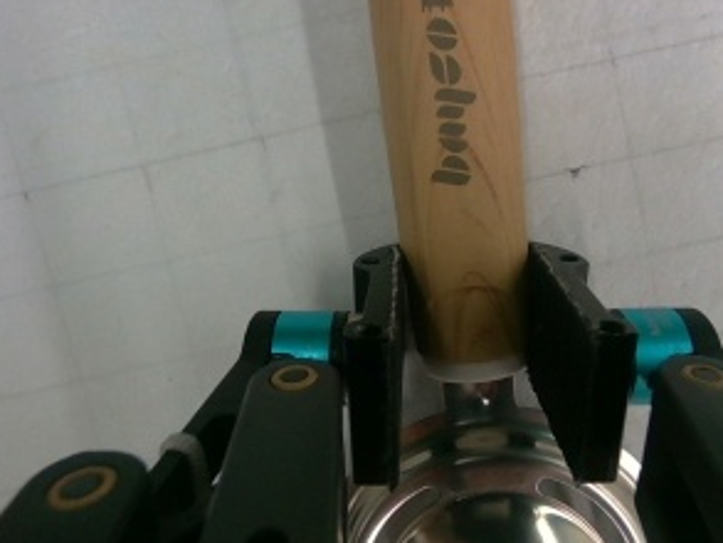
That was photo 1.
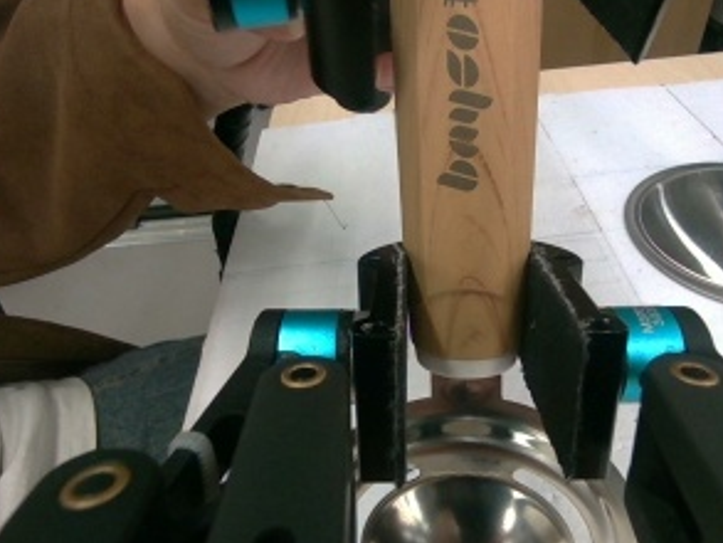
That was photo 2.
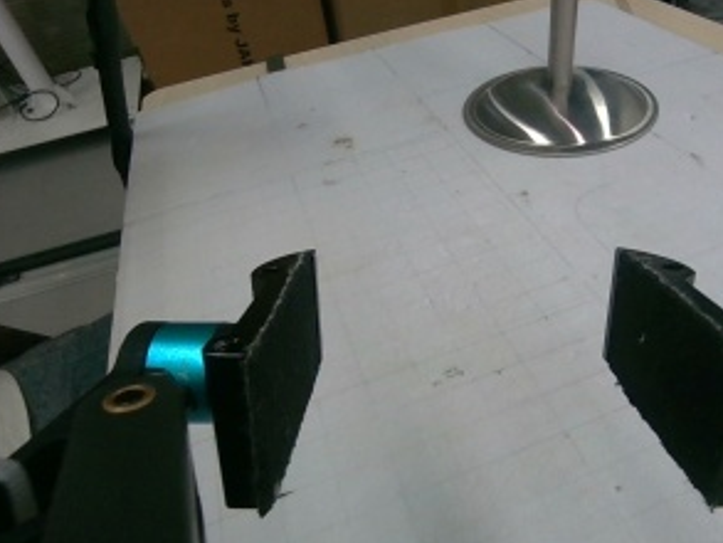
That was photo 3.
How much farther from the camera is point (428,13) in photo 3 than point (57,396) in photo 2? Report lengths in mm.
1429 mm
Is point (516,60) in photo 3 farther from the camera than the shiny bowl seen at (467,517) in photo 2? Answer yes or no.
yes
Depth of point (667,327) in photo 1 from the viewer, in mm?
~70 mm
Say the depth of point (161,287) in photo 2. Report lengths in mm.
~1361 mm
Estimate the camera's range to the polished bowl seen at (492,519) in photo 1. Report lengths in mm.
~88 mm
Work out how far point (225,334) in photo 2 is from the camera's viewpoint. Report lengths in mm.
~316 mm
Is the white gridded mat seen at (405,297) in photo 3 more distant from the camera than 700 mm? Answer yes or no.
no
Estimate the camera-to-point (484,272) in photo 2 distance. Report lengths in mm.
~83 mm
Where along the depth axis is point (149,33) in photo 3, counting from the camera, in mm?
~1608 mm
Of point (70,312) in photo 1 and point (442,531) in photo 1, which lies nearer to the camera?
point (442,531) in photo 1
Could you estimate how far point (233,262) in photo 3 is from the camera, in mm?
~337 mm
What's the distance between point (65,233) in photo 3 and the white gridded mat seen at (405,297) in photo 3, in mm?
~1587 mm
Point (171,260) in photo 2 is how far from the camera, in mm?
~1437 mm
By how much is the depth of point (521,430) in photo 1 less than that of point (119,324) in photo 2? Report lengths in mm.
1200 mm
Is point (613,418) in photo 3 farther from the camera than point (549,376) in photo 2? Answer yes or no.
yes
